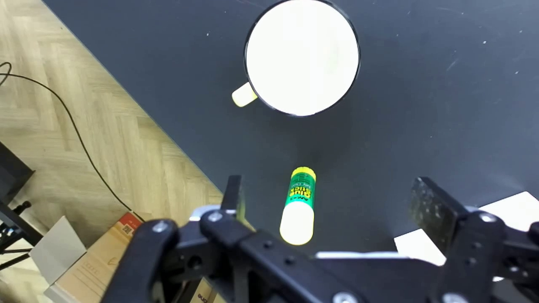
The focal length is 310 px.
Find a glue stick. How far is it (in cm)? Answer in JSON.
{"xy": [300, 202], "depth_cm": 30.4}
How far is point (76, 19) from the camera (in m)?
0.355
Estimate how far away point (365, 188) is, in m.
0.377
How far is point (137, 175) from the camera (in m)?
1.305
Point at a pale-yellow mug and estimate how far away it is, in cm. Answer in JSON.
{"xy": [302, 59], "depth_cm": 24.9}
